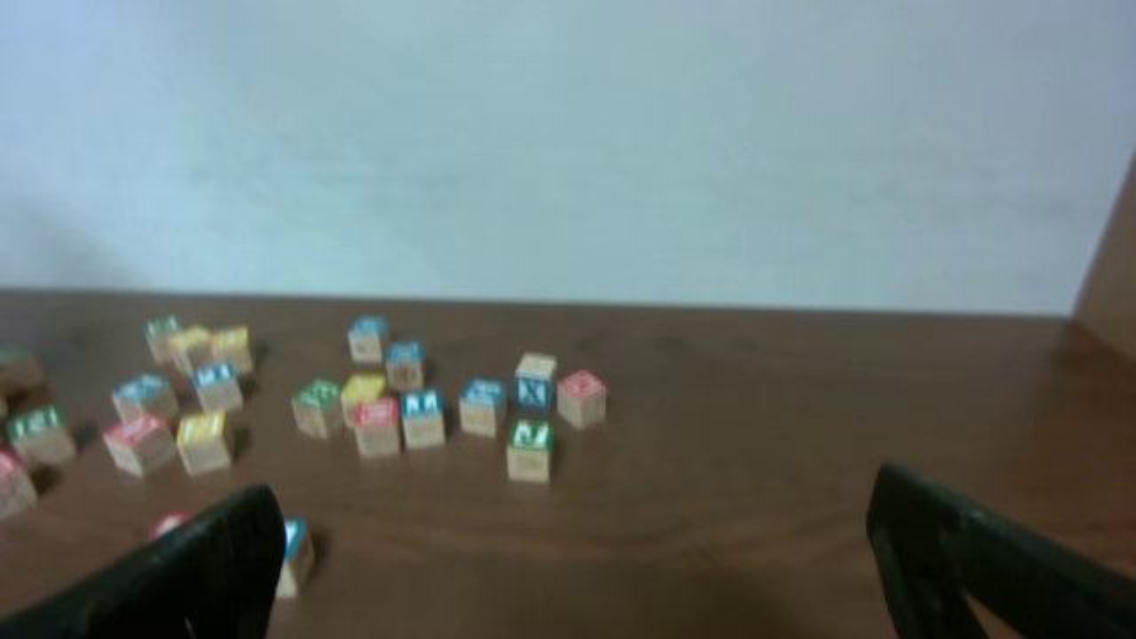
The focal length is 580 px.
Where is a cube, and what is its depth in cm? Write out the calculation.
Location: (139, 441)
Edge pixels: (129, 421), (153, 468)
Size in pixels = √((153 − 129)² + (468 − 421)²) = 53 px
True size ≈ 4.0 cm
Depth = focal length × true size / size in pixels = 580 × 4.0 / 53 = 43.8 cm
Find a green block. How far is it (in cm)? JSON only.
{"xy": [529, 435], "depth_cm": 42.2}
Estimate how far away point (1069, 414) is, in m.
0.50
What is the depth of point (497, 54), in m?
0.55
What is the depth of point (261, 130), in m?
0.59
